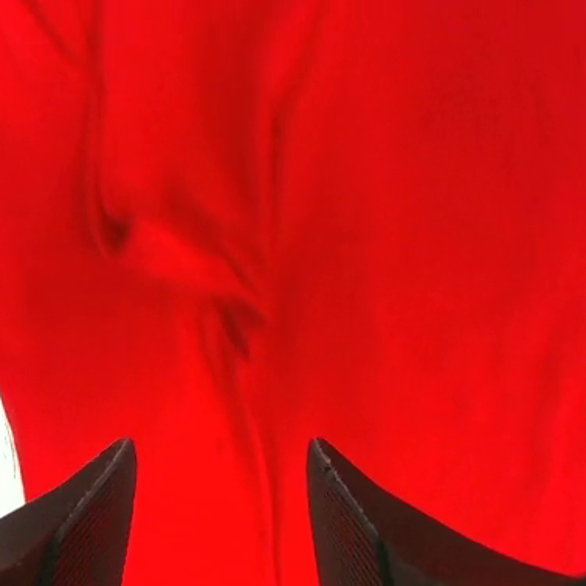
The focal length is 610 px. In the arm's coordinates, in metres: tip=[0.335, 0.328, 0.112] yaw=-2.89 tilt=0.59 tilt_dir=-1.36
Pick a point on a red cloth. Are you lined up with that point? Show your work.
Red cloth: pixel (408, 228)
Where the gripper would land: (217, 358)
Gap right in the picture: about 0.071 m
Gap up in the picture: about 0.049 m
Picture right, in the arm's axes = (cos(yaw), sin(yaw)) = (cos(-2.89), sin(-2.89)) = (-0.969, -0.249)
Picture up, in the arm's axes = (-sin(yaw), cos(yaw)) = (0.249, -0.969)
Move = gap right * picture right + gap up * picture up = 0.071 * (-0.969, -0.249) + 0.049 * (0.249, -0.969) = (-0.057, -0.065) m
Goal = tip + move = (0.335, 0.328) + (-0.057, -0.065) = (0.278, 0.263) m
Length of the move = sqrt((-0.057)^2 + (-0.065)^2) = 0.086 m
Lined up (within 0.02 m)? 0.086 >= 0.02, so no
